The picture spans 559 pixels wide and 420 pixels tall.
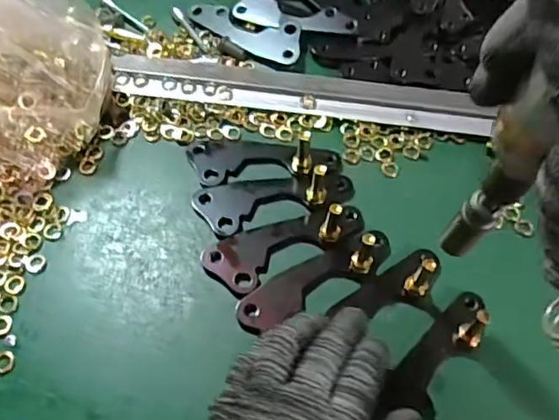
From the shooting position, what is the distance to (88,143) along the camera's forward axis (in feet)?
1.337

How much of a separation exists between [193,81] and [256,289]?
18.3cm

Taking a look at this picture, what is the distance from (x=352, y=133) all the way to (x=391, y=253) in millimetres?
104

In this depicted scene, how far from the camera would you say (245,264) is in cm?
36.2

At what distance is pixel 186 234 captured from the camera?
0.380 meters

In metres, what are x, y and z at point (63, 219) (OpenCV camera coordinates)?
(-0.149, 0.007, 0.382)

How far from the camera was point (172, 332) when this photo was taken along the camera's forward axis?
0.342 meters

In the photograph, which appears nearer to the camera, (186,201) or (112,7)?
(186,201)

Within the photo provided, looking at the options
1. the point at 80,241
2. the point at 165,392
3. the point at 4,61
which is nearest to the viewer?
the point at 165,392

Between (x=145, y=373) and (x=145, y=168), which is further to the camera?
(x=145, y=168)

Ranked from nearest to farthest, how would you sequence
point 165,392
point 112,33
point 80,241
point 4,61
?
point 165,392, point 80,241, point 4,61, point 112,33

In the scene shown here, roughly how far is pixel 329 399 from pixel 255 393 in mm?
35

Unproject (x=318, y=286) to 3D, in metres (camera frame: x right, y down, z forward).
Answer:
(0.025, 0.049, 0.361)

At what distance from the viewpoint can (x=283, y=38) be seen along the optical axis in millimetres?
465

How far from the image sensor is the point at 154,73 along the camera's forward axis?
44.7 cm

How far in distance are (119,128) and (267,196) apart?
0.127 meters

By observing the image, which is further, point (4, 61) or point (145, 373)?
point (4, 61)

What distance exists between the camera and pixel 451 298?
1.172ft

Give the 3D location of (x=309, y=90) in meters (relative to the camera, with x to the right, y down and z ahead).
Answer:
(0.023, -0.095, 0.441)

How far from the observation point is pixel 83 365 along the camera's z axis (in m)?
0.325

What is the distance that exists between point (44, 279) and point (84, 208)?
0.185ft

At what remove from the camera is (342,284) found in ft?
1.189

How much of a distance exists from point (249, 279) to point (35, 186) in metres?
0.166
